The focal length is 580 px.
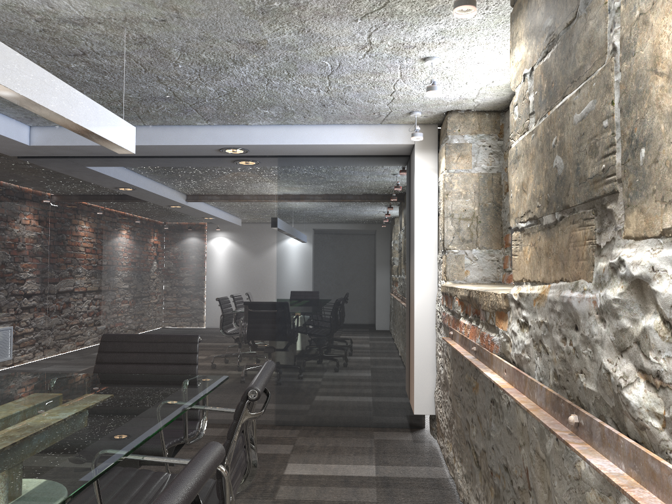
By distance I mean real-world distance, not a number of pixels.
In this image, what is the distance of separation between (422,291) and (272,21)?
6.99 feet

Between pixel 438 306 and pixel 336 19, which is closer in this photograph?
pixel 336 19

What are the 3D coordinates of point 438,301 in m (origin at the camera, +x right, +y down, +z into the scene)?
(0.67, 0.32, 3.79)

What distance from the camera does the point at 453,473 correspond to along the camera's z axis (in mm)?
3150

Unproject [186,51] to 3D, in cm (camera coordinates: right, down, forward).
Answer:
(-69, -93, 269)

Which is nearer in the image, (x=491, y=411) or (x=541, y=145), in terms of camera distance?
(x=541, y=145)

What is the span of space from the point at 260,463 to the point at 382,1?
8.57 feet

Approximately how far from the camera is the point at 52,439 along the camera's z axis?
1.47 metres

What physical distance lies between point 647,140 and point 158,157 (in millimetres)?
3973

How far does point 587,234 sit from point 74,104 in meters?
1.63

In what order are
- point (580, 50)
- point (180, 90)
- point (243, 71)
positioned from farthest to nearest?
1. point (180, 90)
2. point (243, 71)
3. point (580, 50)

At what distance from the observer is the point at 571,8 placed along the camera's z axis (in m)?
1.39

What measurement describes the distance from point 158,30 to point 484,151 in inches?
80.5

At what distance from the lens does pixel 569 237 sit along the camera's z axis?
4.55 ft

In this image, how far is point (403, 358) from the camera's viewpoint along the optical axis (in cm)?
428

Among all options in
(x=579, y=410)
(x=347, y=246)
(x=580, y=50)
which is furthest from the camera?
(x=347, y=246)

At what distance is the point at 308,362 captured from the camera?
170 inches

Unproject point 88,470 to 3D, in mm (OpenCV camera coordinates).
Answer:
(-525, 465, 1236)

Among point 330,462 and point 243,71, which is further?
point 330,462

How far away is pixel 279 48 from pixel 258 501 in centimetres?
218

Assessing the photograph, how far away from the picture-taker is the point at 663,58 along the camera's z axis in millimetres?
952

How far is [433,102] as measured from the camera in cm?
345

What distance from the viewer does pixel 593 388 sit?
3.95 feet
